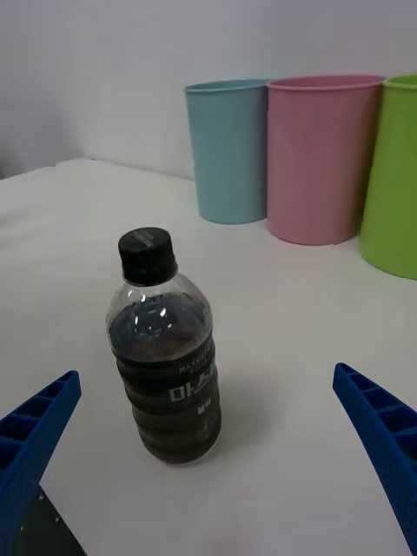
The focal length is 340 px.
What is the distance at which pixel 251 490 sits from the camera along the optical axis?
25.0 cm

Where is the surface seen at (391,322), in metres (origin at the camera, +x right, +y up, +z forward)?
(0.211, -0.048, 0.384)

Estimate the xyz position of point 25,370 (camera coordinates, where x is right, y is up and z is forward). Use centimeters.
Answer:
(-19.4, -9.7, 36.6)

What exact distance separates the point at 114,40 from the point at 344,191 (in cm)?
69.9

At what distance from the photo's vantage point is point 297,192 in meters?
0.509

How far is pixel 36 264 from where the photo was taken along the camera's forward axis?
1.840 feet

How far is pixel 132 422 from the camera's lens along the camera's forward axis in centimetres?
30.4

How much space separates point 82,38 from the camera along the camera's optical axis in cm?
88.6

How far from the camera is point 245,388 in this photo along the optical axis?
0.326 m

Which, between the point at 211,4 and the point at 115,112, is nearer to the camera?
the point at 211,4

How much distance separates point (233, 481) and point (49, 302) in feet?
1.115

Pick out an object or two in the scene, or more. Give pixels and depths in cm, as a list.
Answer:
- bottle (168, 348): 20.0 cm

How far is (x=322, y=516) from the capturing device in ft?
0.761

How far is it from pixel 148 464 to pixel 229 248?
36.2 centimetres

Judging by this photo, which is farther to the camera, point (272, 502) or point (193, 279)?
point (193, 279)

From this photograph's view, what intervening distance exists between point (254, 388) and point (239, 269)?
0.213 meters

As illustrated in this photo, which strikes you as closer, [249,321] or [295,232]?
[249,321]

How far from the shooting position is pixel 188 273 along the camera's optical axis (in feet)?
1.659
